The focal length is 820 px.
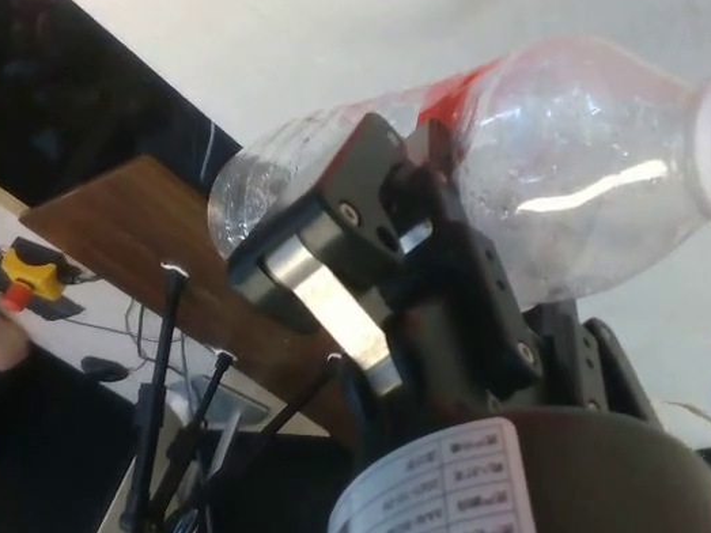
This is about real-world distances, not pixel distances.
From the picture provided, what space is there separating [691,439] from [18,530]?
275.2 cm

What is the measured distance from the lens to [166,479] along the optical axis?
114.3cm

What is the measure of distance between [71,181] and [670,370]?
826 millimetres

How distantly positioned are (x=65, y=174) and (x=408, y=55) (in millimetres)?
744

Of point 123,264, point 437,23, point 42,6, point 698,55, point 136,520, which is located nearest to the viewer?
point 698,55

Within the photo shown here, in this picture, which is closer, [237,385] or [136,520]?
[136,520]

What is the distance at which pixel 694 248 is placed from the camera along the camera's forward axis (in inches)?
24.85

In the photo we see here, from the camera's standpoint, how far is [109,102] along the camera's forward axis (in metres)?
0.98

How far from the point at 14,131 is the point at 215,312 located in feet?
1.19

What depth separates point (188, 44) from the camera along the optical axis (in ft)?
2.13

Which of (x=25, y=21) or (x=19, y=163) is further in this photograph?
(x=19, y=163)

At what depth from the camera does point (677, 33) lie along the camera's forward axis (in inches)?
18.89

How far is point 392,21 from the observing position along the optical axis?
0.55m

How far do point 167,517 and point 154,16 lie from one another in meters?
0.72

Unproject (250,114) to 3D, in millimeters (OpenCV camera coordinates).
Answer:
(-88, -127, 698)

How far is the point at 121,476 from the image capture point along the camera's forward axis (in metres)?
1.35

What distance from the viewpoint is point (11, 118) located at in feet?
3.62

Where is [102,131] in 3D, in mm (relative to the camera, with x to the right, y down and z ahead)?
(-311, -166, 1030)

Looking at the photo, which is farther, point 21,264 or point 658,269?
point 21,264

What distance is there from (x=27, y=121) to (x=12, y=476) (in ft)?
7.88

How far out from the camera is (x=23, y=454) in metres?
3.14

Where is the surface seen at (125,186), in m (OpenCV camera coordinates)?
(-0.271, -0.094, 0.985)

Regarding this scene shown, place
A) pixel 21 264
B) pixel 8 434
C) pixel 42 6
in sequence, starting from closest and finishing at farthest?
pixel 42 6 → pixel 21 264 → pixel 8 434
